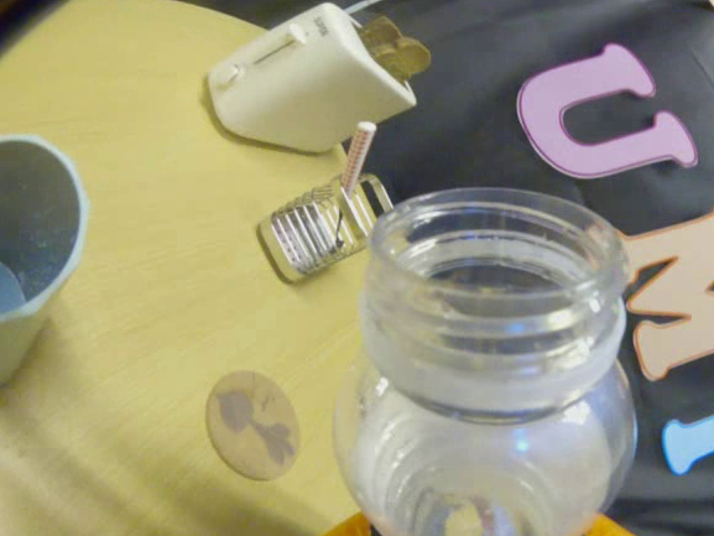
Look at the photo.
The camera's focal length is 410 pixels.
Estimate the true distance between the point at (160, 449) and the point at (189, 176). The real-world distance between the point at (160, 449) and the point at (189, 176) is approximately 0.273 m.
Is the point at (307, 348) more than 0.2 m from where the picture was taken? Yes or no? Yes.
If I'm looking through this camera, how far away is the point at (225, 472)? From the viewpoint of this photo, the point at (225, 472) is 0.246 m away.
